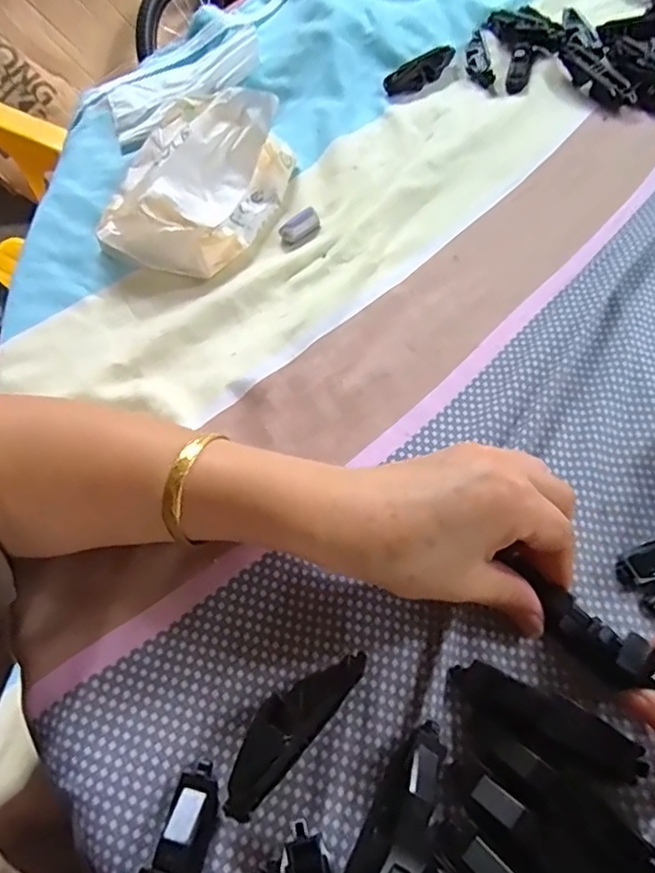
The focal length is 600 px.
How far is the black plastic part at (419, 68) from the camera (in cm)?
51.9
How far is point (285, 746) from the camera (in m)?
0.243
